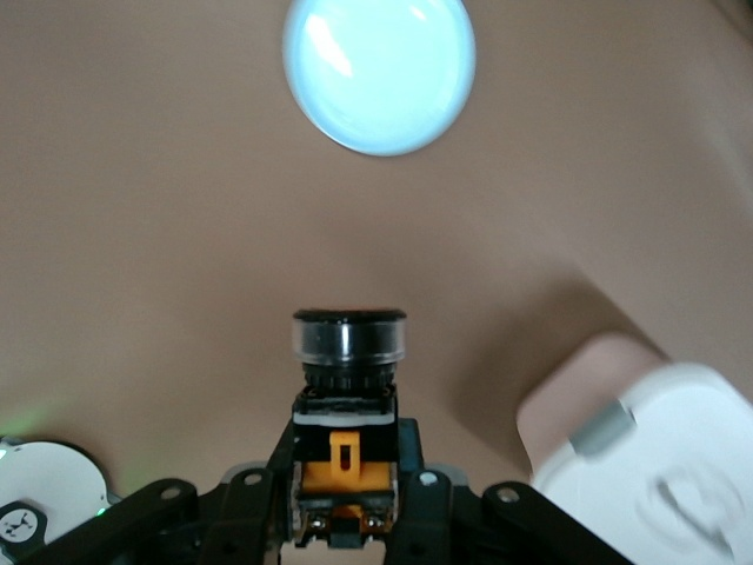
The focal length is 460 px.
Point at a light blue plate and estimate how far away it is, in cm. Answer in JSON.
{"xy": [380, 70], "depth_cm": 47.7}
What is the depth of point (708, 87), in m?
0.50
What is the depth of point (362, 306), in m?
0.57
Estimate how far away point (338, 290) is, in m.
0.56
